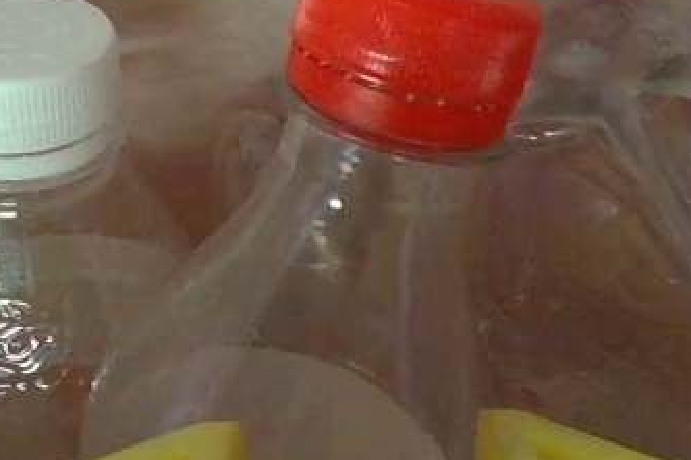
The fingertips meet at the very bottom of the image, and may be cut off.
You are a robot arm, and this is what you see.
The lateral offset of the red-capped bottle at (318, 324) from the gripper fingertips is 5 millimetres left.
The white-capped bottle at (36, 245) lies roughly 72 millimetres from the fingertips.
